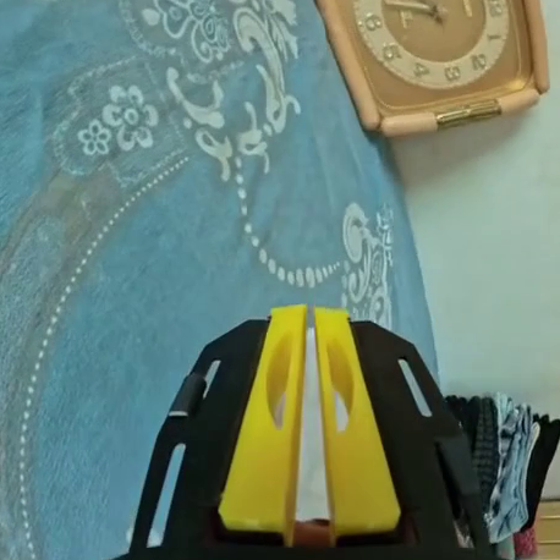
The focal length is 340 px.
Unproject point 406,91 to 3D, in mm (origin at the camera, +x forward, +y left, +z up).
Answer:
(679, -271, 430)

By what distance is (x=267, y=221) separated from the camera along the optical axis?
1.229 ft

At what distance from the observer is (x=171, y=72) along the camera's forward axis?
0.874 feet

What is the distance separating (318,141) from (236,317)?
0.334 metres

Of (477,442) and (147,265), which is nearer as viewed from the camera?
(147,265)

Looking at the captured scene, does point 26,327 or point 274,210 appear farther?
point 274,210

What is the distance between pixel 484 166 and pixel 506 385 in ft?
3.387

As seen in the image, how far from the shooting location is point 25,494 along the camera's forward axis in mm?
132

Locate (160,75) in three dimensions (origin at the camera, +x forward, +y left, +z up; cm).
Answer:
(25.6, 10.2, 17.4)

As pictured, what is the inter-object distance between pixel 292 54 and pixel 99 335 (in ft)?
1.574

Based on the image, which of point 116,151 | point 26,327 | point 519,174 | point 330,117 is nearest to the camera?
point 26,327

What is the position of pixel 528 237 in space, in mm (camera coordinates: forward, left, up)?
(911, -781, 156)

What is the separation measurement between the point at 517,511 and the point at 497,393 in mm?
584

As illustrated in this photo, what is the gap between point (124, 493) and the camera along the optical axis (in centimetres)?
18.5

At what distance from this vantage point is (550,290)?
97.3 cm

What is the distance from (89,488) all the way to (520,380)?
1.652m

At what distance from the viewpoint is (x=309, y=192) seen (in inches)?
18.55

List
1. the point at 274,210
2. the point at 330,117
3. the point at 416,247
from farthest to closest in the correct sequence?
1. the point at 416,247
2. the point at 330,117
3. the point at 274,210

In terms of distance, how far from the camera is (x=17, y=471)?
13.3 centimetres

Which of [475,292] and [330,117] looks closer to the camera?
[330,117]

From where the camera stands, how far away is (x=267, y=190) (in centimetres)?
37.9

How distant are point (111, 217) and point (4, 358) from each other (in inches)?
4.43

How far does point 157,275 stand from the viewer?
244 millimetres
